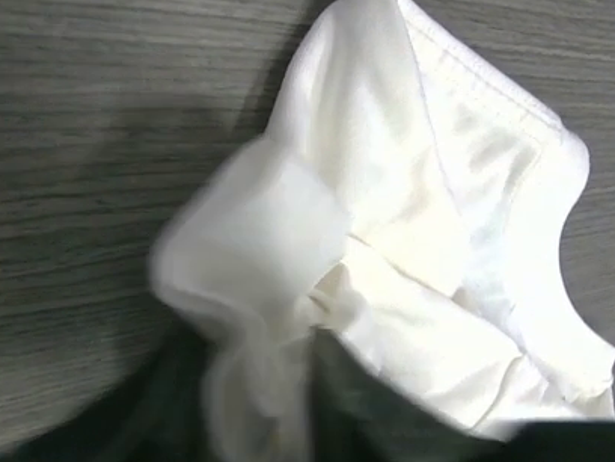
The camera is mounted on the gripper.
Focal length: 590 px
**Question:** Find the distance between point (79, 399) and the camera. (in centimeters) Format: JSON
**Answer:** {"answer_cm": 15}

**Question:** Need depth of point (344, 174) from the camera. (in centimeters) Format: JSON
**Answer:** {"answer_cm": 16}

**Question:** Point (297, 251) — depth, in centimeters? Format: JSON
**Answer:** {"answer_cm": 15}

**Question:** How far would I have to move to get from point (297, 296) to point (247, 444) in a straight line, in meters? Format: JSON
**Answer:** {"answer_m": 0.04}

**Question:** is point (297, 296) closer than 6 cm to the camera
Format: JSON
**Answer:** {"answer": false}

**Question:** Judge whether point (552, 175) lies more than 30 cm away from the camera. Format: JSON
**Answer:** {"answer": false}

